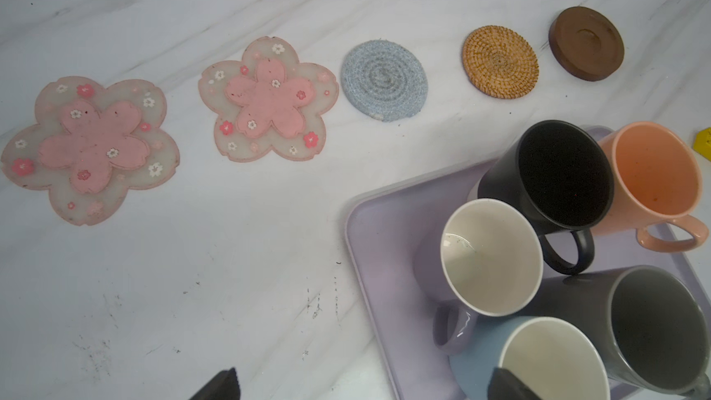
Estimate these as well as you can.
Prompt: Can you estimate how wide the outer pink flower coaster at [268, 95] actually is in centimetres?
Response: 14.8 centimetres

Prompt: how wide is the grey ringed woven coaster at [383, 77], more than 8 centimetres? Yes or no?
Response: Yes

Prompt: Which sits in front relative to the camera, the outer pink flower coaster at [268, 95] or the light blue ceramic mug?
Response: The light blue ceramic mug

